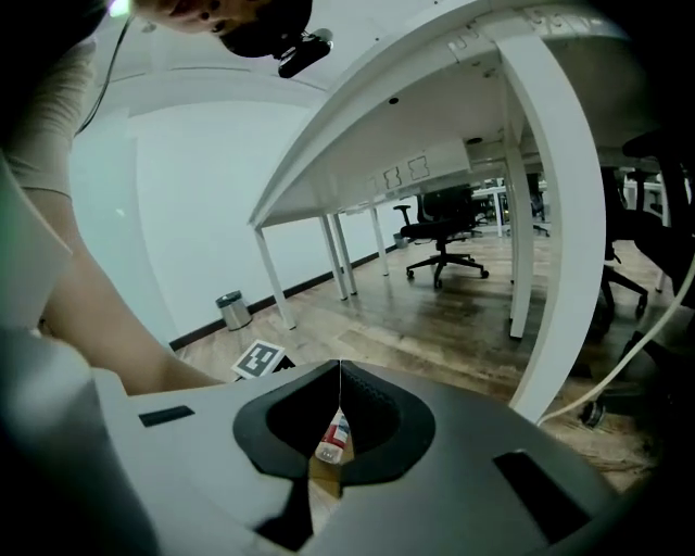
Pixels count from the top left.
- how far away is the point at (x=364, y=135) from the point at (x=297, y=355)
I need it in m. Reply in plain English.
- Around 0.901 m, point to point.
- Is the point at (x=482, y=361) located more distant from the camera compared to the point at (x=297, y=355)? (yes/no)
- No.
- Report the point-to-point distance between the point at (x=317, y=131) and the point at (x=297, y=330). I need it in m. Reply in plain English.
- roughly 1.030 m
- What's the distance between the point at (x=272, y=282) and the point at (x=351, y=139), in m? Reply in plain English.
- Approximately 0.881 m.
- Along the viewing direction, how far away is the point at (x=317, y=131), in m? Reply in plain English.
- Looks like 0.251 m.
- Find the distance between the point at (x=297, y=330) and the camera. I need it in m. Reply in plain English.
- I'd estimate 1.030 m.
